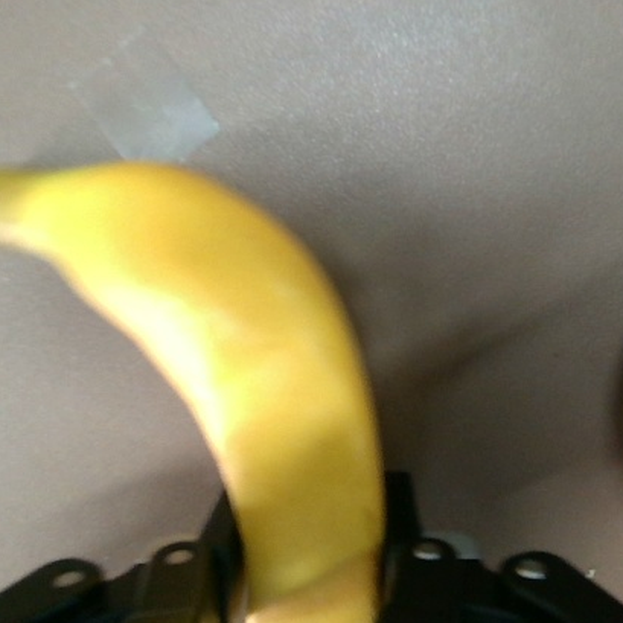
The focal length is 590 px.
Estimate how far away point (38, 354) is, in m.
0.150
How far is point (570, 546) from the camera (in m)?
0.163
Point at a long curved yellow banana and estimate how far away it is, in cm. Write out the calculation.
Position in the image: (210, 285)
Endpoints: (73, 169), (376, 578)
Size in the image = sqrt((376 - 73)^2 + (578 - 169)^2) = 509 px
Actual size: about 10.9 cm
Distance = focal length * actual size / size in the image = 590 * 10.9 / 509 = 12.6 cm
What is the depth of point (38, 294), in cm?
14.7
